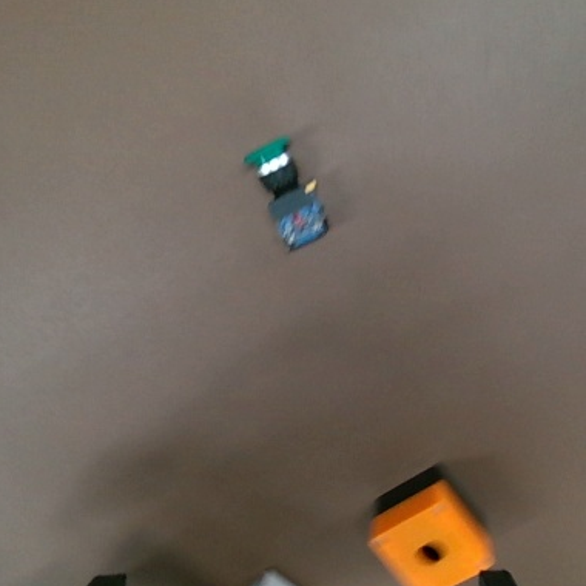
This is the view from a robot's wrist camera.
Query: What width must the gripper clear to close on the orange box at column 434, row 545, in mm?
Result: about 86 millimetres
